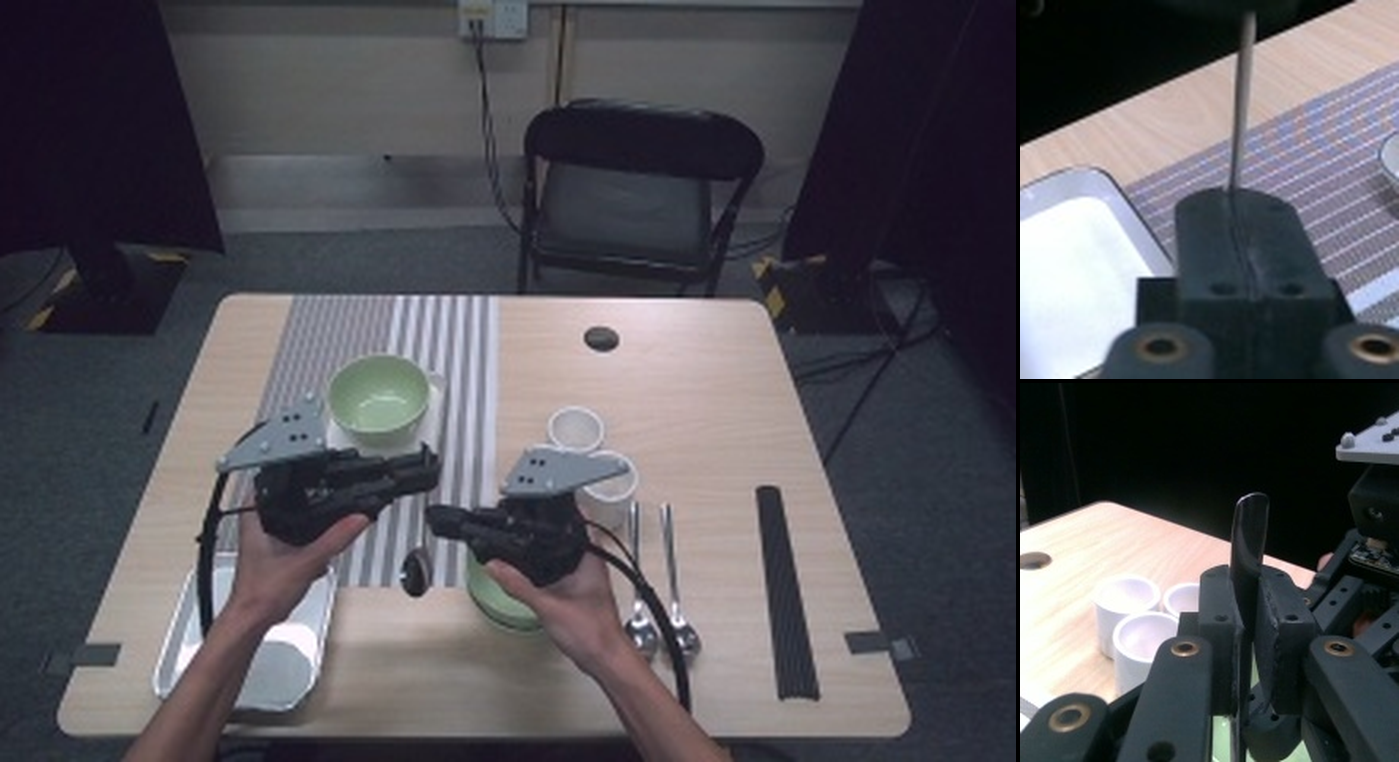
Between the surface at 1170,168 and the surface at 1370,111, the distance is 13cm.
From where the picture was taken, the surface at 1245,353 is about 8cm away.
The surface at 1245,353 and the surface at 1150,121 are 39cm apart.
